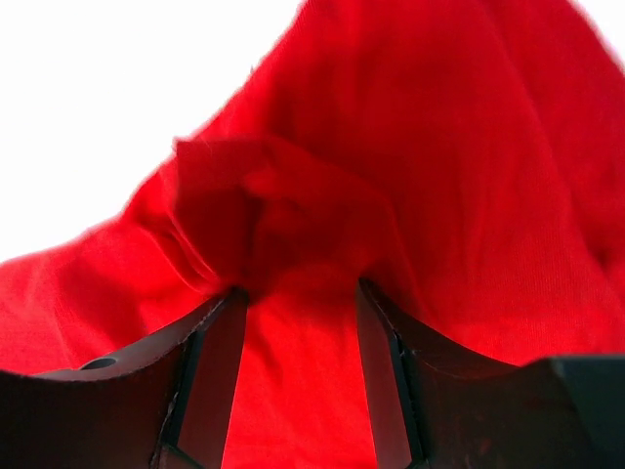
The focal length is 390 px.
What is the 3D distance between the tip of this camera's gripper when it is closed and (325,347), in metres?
0.035

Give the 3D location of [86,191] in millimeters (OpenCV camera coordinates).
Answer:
(-100, -20, 167)

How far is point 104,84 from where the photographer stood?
0.140 meters

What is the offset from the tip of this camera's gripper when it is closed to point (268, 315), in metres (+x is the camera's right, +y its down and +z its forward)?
(-0.014, 0.014, 0.014)

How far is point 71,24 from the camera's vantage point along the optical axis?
5.16 inches

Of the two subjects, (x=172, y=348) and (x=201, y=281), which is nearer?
(x=172, y=348)

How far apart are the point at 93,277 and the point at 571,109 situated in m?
0.198

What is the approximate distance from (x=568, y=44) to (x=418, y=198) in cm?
6.4

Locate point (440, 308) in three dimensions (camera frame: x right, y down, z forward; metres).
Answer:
(0.049, 0.028, 0.149)

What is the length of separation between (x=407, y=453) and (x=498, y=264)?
0.093 meters

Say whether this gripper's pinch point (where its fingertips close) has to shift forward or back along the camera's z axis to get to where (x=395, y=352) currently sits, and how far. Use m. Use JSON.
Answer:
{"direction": "back", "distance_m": 0.070}

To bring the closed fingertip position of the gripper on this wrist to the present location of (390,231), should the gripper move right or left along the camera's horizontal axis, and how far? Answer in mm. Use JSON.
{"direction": "right", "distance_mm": 33}

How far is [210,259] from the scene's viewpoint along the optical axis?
0.483ft

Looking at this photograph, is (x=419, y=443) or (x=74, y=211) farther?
(x=74, y=211)

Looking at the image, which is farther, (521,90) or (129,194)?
(129,194)

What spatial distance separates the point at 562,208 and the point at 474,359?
8.7cm

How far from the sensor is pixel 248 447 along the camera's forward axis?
0.657 ft

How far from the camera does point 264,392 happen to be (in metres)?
0.179

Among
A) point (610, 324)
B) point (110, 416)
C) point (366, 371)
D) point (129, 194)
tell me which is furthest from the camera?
point (129, 194)

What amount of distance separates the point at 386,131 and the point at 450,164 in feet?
0.083

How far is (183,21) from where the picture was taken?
4.83 inches

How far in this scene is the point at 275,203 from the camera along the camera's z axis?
0.144 metres

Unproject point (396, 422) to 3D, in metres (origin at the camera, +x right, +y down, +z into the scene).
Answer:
(0.016, 0.036, 0.074)

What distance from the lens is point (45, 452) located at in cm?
4.4

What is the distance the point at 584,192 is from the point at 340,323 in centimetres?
10.1

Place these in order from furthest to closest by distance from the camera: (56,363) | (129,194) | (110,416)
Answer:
1. (56,363)
2. (129,194)
3. (110,416)

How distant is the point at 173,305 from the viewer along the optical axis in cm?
17.1
